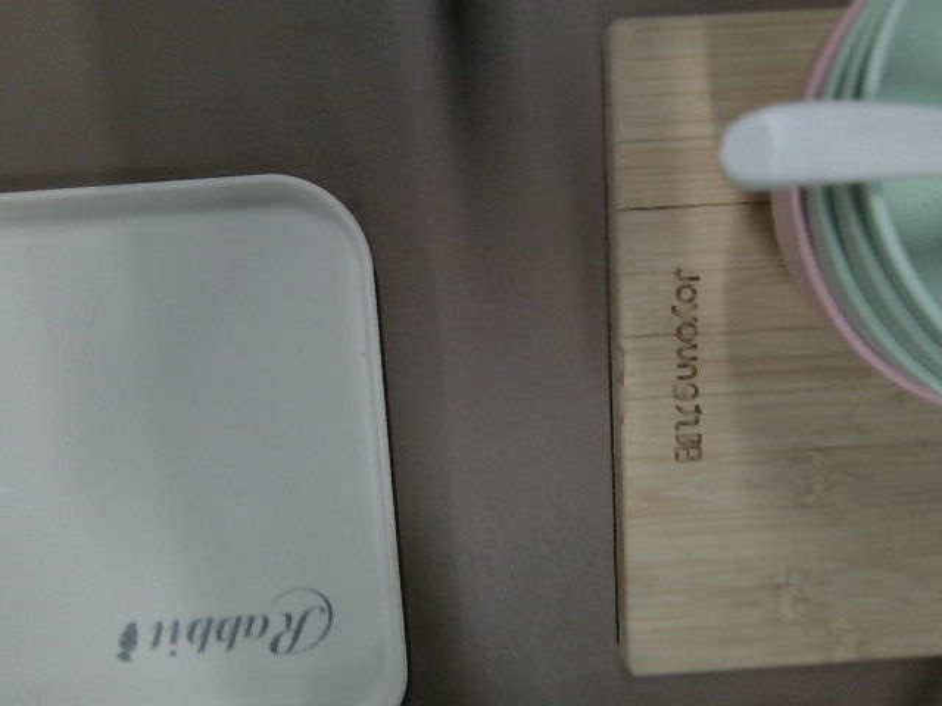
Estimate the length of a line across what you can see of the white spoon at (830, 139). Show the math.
True size ≈ 1.6 cm
Opposite edges: (828, 102), (834, 183)
Size in pixels = √((834 - 828)² + (183 - 102)²) = 81 px
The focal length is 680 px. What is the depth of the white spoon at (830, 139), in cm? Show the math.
Depth = focal length · true size / size in pixels = 680 · 1.6 / 81 = 13.4 cm
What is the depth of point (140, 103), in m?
0.247
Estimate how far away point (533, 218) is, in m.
0.254
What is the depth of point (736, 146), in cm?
14.1
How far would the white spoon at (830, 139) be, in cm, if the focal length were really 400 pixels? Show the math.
Depth = focal length · true size / size in pixels = 400 · 1.6 / 81 = 7.9 cm
